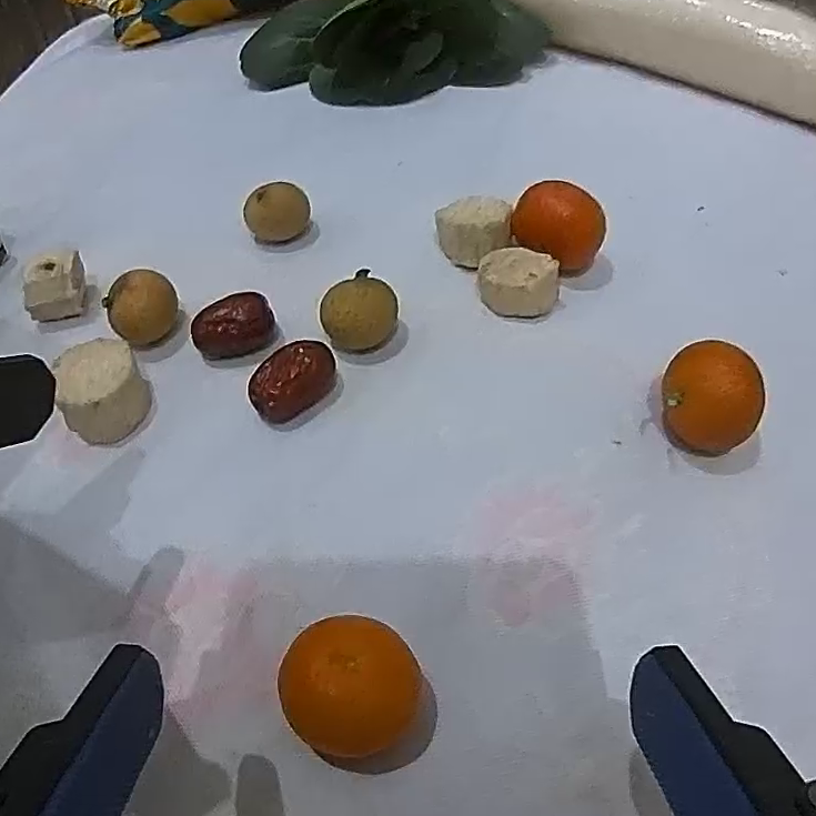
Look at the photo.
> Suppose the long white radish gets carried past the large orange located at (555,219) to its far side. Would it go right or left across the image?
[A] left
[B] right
[A] left
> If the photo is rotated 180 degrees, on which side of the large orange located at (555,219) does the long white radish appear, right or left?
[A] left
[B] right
[A] left
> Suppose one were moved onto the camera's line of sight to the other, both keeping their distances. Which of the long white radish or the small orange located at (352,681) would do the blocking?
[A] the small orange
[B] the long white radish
[A] the small orange
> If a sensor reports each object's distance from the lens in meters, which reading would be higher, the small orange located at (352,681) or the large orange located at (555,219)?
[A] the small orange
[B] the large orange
[B] the large orange
